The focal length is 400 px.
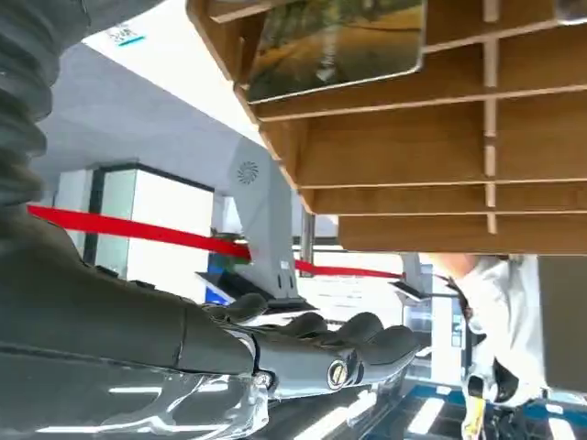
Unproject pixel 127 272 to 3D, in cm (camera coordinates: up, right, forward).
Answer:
(-41.8, -131.0, 318.8)

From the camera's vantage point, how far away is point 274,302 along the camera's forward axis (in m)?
1.40

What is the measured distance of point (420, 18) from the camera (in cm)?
10.6

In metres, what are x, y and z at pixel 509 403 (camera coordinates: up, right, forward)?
(-0.841, 0.987, 1.746)

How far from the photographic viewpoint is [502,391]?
172.4 cm

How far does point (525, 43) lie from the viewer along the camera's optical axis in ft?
0.47

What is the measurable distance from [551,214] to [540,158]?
0.05 m

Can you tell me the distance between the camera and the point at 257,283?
1.44 m

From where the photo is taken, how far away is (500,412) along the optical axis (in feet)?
6.02

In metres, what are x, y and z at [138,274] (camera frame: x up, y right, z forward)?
(-0.444, -1.248, 3.270)

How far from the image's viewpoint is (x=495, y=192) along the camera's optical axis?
7.87 inches

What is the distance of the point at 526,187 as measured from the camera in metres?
0.20

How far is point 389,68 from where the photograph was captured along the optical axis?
10.4 cm

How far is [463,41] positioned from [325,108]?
2.44 inches
